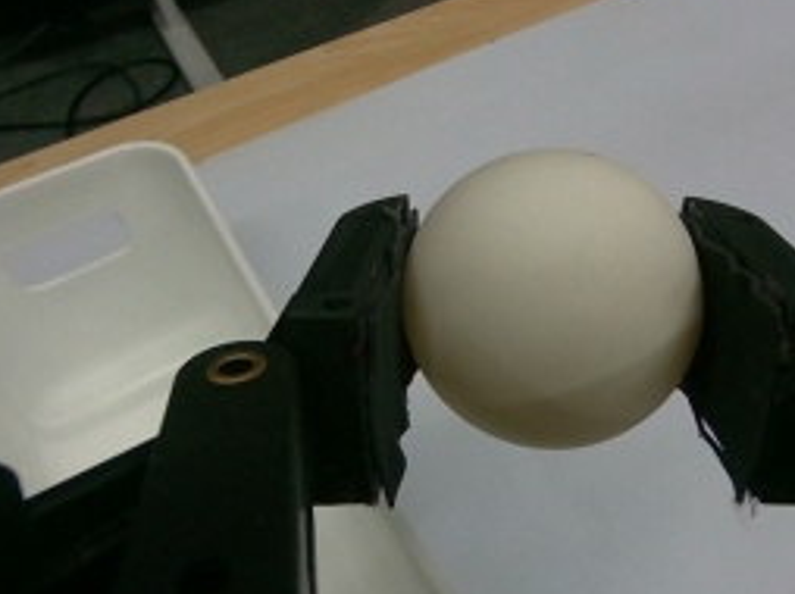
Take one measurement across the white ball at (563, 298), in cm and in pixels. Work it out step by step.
Physical size ~ 3.8 cm
Edges: (405, 298), (702, 298)
Size in the image = 702 - 405 = 297 px
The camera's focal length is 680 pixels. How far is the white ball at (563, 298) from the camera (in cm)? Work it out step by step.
Distance from the camera = focal length * physical size / size in the image = 680 * 3.8 / 297 = 8.7 cm
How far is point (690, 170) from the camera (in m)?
0.362
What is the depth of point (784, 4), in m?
0.471
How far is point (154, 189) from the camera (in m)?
0.248
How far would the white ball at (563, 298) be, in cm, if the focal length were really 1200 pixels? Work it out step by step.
Distance from the camera = focal length * physical size / size in the image = 1200 * 3.8 / 297 = 15.4 cm
